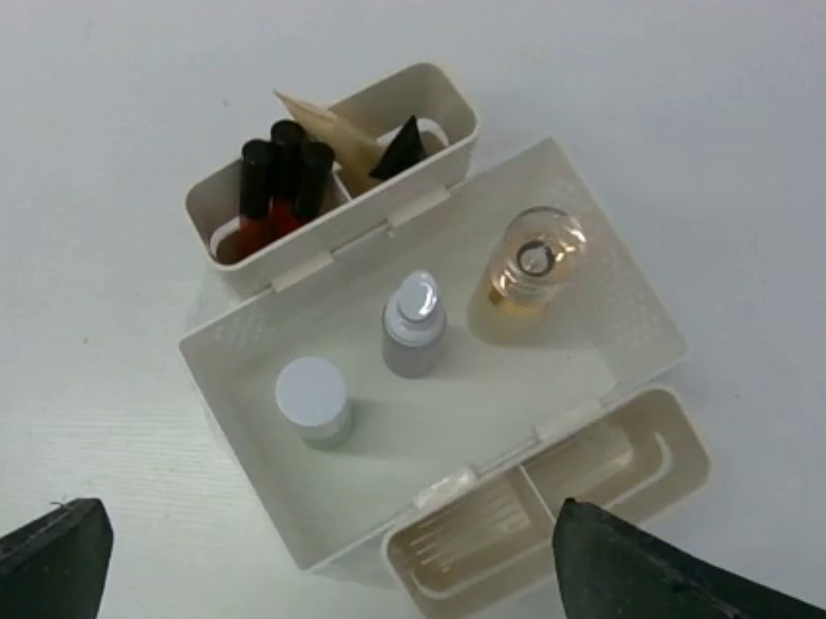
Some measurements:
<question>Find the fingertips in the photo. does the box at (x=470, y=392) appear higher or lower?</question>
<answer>In the photo, the box at (x=470, y=392) appears higher than the fingertips.</answer>
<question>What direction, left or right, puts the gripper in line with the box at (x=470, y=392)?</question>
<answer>Easy: right.</answer>
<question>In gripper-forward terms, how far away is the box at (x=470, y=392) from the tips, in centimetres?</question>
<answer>Something like 20.7 centimetres.</answer>
